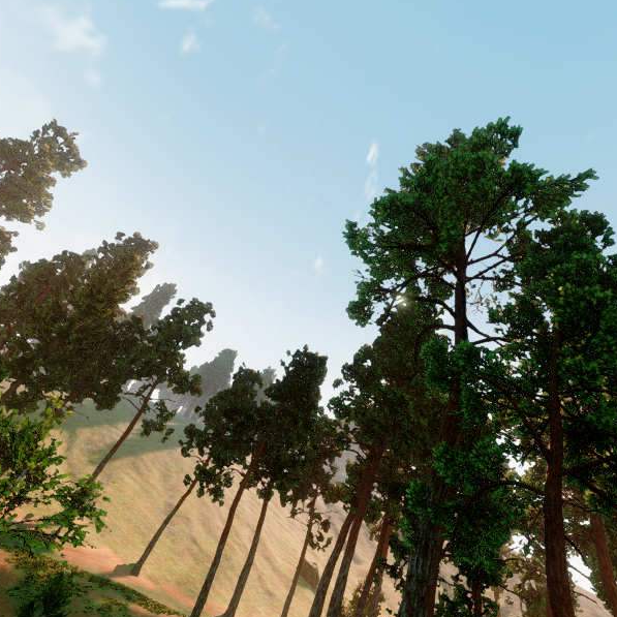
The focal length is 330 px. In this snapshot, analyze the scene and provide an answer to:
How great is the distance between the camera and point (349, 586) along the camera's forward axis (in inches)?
2479

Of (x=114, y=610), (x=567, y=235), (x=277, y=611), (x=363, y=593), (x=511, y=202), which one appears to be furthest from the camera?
(x=277, y=611)

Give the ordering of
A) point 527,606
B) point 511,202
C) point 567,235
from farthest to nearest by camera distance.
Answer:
point 527,606
point 511,202
point 567,235

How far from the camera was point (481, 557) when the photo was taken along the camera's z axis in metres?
10.8

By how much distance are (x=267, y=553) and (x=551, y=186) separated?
62.8 meters

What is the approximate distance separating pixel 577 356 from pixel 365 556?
281 feet

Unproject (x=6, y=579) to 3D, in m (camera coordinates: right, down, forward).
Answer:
(-19.58, 17.63, 21.93)

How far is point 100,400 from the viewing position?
42.5 meters

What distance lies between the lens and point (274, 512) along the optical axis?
7746 centimetres

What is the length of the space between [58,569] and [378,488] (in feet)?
88.0

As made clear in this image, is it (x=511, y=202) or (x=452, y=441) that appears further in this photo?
(x=511, y=202)

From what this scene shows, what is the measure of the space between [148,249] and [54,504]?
137 feet

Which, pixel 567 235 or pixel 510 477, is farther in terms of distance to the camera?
pixel 510 477

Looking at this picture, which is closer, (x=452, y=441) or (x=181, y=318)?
(x=452, y=441)

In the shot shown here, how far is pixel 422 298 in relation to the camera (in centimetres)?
2427

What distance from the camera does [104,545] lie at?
36547 mm

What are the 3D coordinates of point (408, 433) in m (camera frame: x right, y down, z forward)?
(8.45, 10.48, 27.45)

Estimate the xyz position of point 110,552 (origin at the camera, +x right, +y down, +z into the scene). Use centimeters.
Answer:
(-2085, 2577, 3533)

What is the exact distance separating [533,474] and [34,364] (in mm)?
56744

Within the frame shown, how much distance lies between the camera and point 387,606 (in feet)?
201

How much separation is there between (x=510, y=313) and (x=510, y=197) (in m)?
12.1

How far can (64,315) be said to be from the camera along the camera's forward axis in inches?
1725

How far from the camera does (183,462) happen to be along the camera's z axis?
72557 mm
